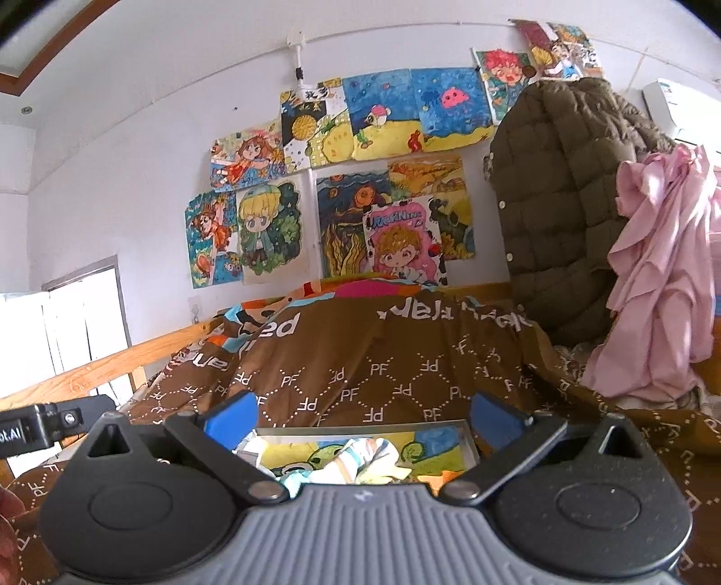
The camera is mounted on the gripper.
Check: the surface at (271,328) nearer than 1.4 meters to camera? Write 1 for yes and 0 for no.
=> 1
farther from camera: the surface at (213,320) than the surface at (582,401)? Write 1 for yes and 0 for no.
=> 1
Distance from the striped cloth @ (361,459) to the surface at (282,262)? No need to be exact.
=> Around 0.93 meters
